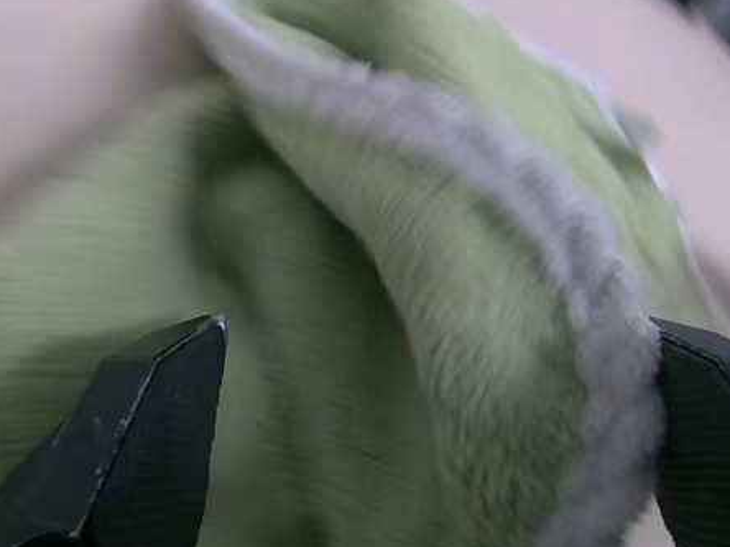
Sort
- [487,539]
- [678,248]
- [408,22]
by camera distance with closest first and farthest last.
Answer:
[487,539]
[408,22]
[678,248]

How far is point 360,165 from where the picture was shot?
0.332ft

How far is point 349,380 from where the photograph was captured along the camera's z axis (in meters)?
0.10

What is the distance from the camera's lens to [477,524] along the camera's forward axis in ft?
0.26

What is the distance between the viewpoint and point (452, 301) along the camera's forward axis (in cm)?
8.5

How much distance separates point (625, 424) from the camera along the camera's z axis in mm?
79

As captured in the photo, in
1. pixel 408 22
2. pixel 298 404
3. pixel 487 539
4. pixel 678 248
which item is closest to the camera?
pixel 487 539

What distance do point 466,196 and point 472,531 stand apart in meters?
0.04

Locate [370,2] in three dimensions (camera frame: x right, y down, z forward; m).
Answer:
(0.001, -0.062, 0.149)

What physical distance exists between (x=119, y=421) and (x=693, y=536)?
0.07 meters

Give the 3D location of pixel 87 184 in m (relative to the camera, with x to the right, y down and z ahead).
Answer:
(-0.047, -0.015, 0.110)

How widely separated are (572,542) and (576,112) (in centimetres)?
21.9

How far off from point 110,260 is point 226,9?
0.07 meters

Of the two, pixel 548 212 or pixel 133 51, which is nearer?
pixel 548 212

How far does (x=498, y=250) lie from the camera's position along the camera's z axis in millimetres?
87

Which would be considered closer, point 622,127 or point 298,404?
point 298,404

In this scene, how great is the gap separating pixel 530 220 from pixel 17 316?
0.237 feet

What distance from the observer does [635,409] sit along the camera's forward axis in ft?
0.26

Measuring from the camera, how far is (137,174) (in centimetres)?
11.6

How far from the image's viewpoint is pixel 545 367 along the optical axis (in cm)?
8.2

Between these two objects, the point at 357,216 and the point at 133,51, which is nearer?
the point at 357,216

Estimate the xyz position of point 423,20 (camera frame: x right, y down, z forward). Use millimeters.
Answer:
(13, -55, 141)
